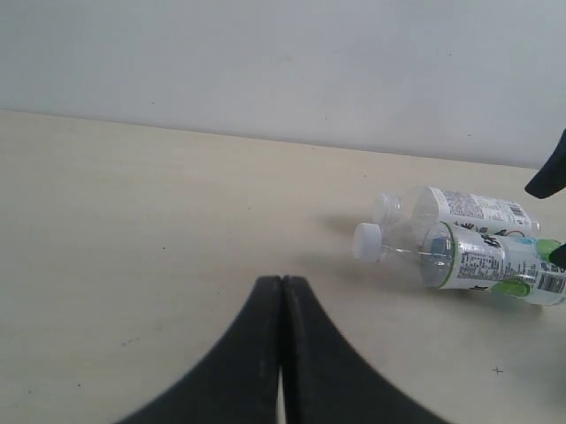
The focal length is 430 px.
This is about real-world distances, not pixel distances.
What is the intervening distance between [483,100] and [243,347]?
2.285 feet

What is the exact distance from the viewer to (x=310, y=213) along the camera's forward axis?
0.528 m

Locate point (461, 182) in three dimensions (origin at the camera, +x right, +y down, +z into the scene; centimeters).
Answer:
(27.7, -1.6, 67.5)

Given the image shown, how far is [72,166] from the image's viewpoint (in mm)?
506

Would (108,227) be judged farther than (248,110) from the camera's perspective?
No

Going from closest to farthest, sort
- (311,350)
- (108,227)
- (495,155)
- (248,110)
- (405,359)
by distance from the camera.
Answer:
(311,350) < (405,359) < (108,227) < (248,110) < (495,155)

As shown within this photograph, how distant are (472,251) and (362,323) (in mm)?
132

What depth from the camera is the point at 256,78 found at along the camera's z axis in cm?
59.7

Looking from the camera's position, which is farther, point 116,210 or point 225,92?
point 225,92

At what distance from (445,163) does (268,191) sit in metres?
0.334

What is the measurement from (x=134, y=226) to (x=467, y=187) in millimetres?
485

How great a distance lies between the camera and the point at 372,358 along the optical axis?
1.236ft

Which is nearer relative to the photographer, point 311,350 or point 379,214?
point 311,350

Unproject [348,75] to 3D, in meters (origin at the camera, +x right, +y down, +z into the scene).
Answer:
(0.095, -0.165, 0.615)

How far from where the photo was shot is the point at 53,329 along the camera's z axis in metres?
0.337

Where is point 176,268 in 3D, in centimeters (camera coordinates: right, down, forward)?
(-9.9, 7.2, 41.1)

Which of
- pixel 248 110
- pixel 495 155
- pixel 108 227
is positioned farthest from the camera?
pixel 495 155

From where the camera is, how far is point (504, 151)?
74.9 cm

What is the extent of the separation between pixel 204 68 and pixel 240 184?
0.538ft

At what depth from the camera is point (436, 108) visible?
0.673 m

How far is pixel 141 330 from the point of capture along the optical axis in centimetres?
35.2

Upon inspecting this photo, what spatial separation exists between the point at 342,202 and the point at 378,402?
501 millimetres

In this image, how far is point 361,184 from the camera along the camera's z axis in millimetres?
608
